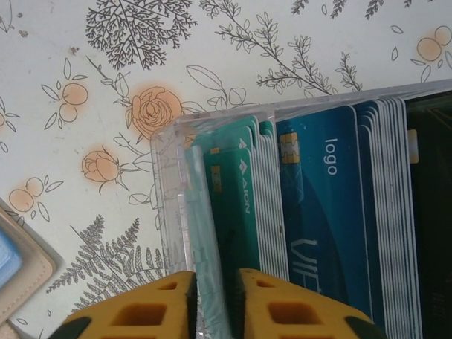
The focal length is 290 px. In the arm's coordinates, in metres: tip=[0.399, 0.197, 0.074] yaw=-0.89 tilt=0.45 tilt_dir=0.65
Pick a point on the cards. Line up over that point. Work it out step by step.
Cards: pixel (318, 209)
Where the gripper would land: (215, 265)
Gap right in the image ≈ 0.035 m
Gap up in the image ≈ 0.024 m
Image right, in the arm's axes = (cos(yaw), sin(yaw)) = (cos(-0.89), sin(-0.89)) = (0.629, -0.777)
Image up, in the arm's axes = (-sin(yaw), cos(yaw)) = (0.777, 0.629)
Move = gap right * image right + gap up * image up = 0.035 * (0.629, -0.777) + 0.024 * (0.777, 0.629) = (0.041, -0.012) m
Goal = tip + move = (0.399, 0.197) + (0.041, -0.012) = (0.440, 0.185) m
Distance to move = sqrt(0.041^2 + (-0.012)^2) = 0.043 m
Lined up before the move (within 0.02 m)? 0.043 >= 0.02, so no
